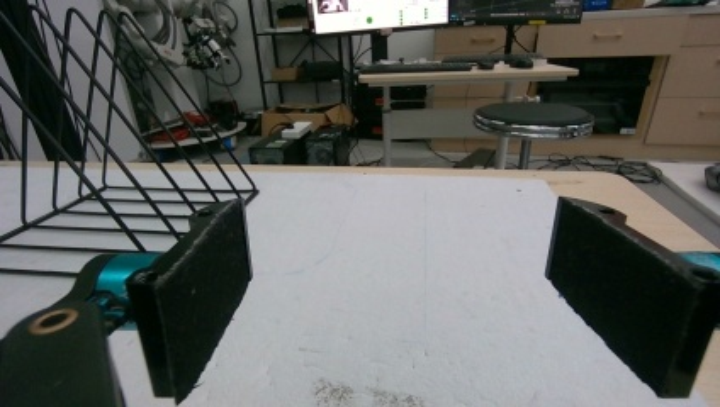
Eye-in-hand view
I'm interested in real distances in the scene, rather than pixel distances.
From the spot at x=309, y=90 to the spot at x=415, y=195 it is three hundred seven centimetres.
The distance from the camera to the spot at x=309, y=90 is three hundred twenty-five centimetres.
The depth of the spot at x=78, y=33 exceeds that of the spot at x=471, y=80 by fifty centimetres.
